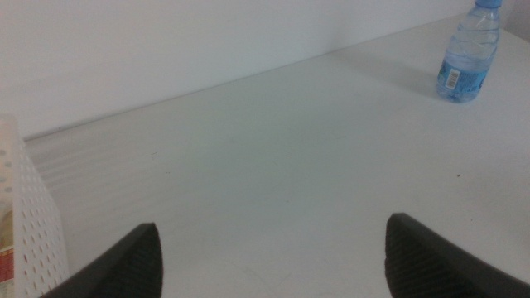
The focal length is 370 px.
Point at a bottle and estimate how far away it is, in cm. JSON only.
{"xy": [469, 53], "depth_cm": 52.0}
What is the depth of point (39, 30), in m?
0.48
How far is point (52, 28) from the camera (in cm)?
48.8
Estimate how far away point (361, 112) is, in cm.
59.9
